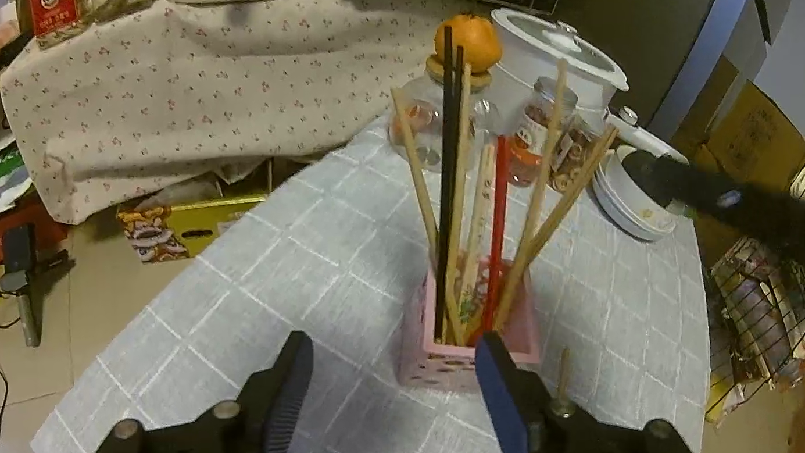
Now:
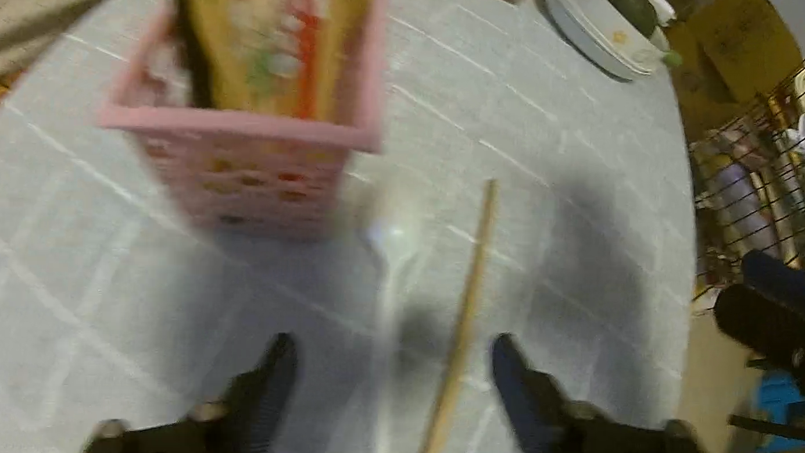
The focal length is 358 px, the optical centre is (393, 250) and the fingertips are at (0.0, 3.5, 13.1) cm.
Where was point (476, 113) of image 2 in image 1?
[553, 301]
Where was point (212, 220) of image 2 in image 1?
[419, 382]
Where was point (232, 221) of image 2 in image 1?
[431, 383]
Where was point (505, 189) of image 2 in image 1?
[573, 352]
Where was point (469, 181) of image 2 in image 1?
[552, 349]
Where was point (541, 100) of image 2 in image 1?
[593, 280]
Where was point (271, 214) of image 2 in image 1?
[458, 380]
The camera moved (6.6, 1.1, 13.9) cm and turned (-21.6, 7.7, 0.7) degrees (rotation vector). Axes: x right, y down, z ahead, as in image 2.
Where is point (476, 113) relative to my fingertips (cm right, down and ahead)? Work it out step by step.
In image 1: (553, 301)
Lens distortion: too large to triangulate
Depth ~ 23.4 cm
Right of the camera ~ 5.9 cm
Down from the camera ~ -9.7 cm
From the fingertips = (right, down, depth) - fingertips = (5.9, -9.7, 23.4) - (0.0, 3.5, 13.1) = (5.9, -13.2, 10.3) cm
Between the fingers? no
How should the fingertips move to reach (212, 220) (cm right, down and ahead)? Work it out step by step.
In image 1: (419, 382)
Lens distortion: too large to triangulate
Depth ~ 14.8 cm
Right of the camera ~ -8.2 cm
Down from the camera ~ -1.4 cm
From the fingertips = (right, down, depth) - fingertips = (-8.2, -1.4, 14.8) - (0.0, 3.5, 13.1) = (-8.2, -4.9, 1.7) cm
Between the fingers? no
